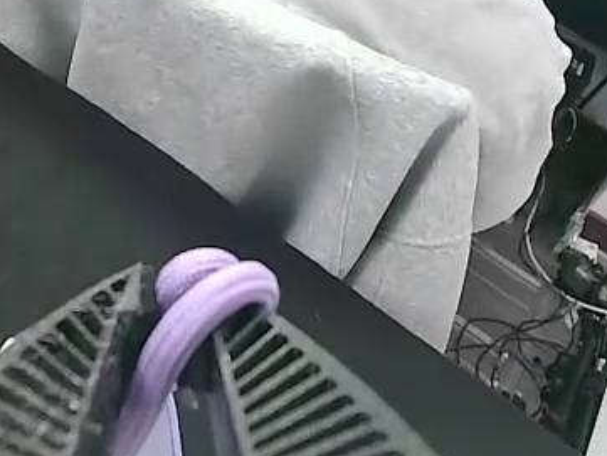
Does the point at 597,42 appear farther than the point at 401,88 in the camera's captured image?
Yes

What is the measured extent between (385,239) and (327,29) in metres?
0.156

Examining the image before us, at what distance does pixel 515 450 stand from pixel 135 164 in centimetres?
31.4

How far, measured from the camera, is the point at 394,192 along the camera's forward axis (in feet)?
1.713

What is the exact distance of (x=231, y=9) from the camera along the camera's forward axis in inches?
18.65

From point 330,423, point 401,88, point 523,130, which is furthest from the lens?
point 523,130

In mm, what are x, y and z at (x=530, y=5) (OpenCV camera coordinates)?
(166, -163, 570)

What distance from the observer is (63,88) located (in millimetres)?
575

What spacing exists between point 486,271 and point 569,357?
10.17 inches

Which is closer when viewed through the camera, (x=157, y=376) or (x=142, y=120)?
(x=157, y=376)

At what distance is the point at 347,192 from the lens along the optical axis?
528 millimetres

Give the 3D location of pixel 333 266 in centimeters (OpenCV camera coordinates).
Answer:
(2.2, 2.8, 56.3)

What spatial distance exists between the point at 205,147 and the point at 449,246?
18.5 cm

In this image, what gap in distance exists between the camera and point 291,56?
47.5 cm

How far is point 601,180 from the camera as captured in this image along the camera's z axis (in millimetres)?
1874

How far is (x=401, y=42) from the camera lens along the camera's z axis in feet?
1.703

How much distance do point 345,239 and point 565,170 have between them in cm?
150.9

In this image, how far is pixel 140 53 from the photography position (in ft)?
1.700

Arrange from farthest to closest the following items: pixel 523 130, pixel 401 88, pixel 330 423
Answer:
pixel 523 130
pixel 401 88
pixel 330 423

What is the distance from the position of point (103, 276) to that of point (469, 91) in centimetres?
27.9

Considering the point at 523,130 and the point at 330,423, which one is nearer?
the point at 330,423

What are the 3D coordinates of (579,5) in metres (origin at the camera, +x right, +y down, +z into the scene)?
(0.601, -0.489, 1.715)

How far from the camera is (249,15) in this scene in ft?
1.555
